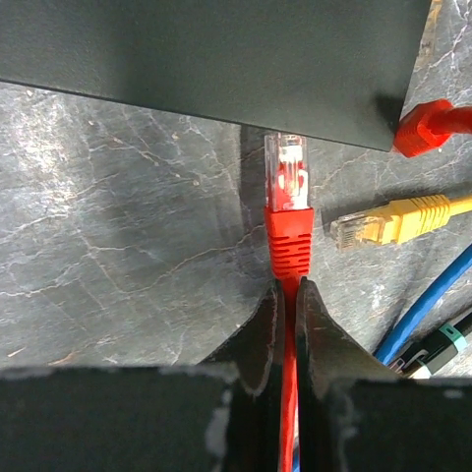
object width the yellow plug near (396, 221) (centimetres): 1.5
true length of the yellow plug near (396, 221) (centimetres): 4.2
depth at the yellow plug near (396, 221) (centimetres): 14.5
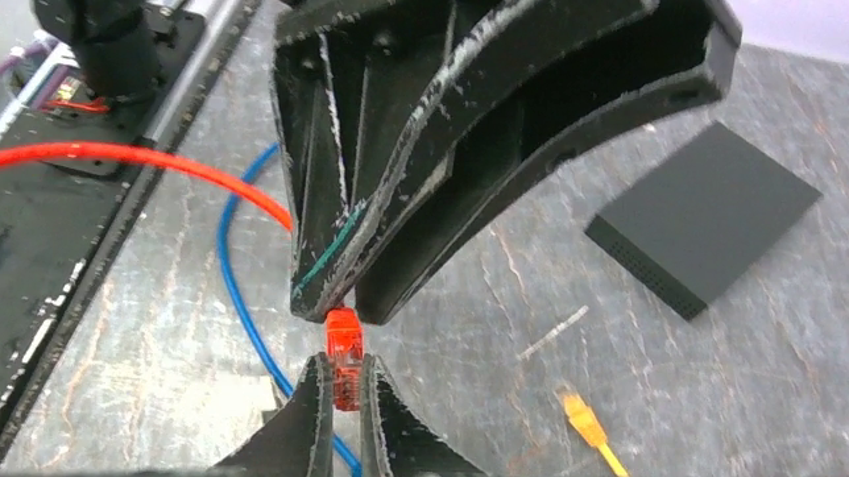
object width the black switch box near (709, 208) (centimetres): 9.7
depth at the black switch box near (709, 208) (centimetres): 42.1
